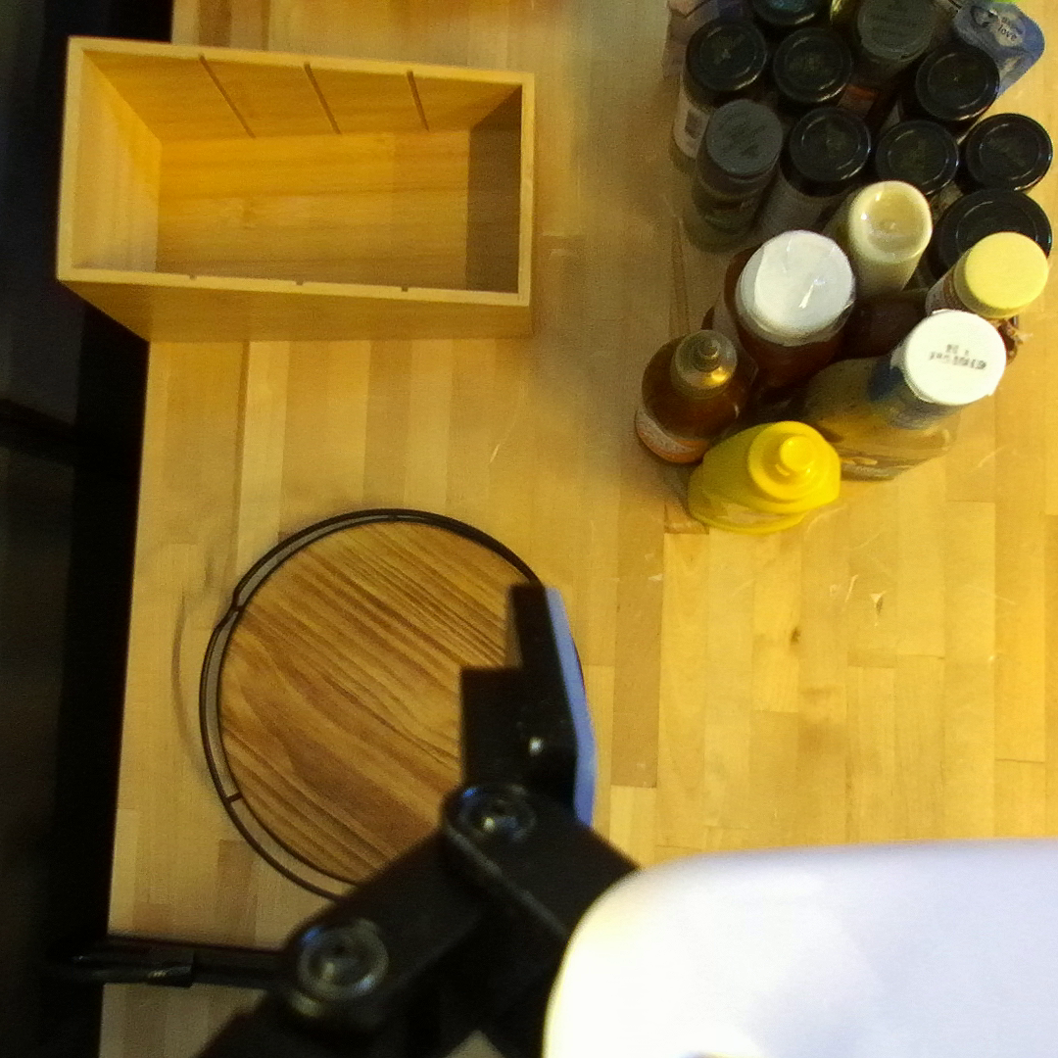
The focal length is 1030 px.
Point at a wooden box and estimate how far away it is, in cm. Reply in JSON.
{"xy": [296, 204], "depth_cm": 70.1}
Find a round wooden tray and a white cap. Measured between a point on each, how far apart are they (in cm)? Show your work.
Round wooden tray: pixel (367, 611), depth ≈ 65.4 cm
White cap: pixel (798, 277), depth ≈ 51.1 cm
Difference in the image plane ≈ 28.3 cm
Depth difference = 65.4 − 51.1 = 14.3 cm
Total distance = √(difference in the image plane² + depth difference²) = √(28.3² + 14.3²) = 31.7 cm
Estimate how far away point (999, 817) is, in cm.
61.3
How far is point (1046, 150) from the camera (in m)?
0.54
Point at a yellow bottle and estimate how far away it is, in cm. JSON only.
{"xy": [766, 475], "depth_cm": 51.7}
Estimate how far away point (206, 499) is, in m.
0.70
